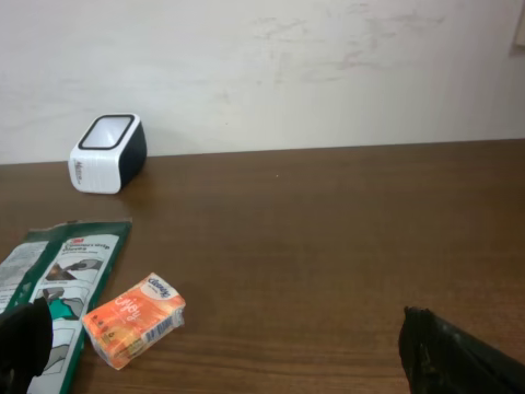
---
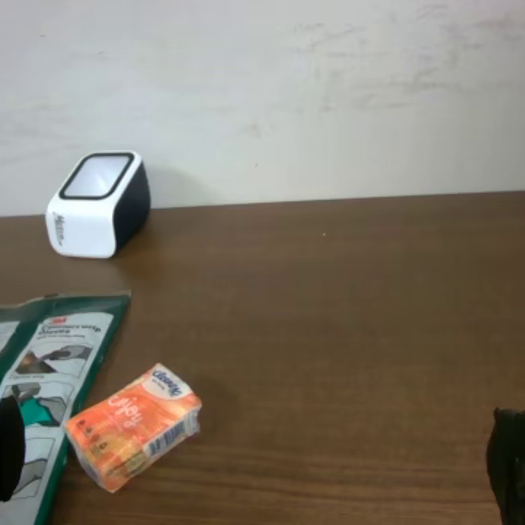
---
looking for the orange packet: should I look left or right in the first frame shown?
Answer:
left
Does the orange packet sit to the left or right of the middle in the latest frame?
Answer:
left
